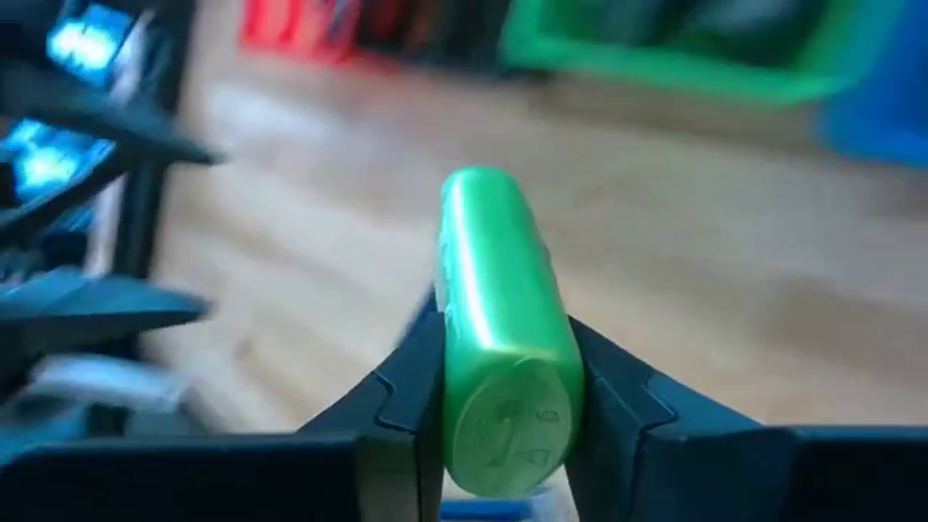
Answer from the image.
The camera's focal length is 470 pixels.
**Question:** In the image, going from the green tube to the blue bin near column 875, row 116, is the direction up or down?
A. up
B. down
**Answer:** A

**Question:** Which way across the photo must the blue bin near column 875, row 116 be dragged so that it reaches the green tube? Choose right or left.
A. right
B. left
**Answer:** B

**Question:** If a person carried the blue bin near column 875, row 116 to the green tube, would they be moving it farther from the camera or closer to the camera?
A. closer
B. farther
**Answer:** A

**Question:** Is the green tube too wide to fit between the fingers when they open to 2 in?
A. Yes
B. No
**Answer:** B

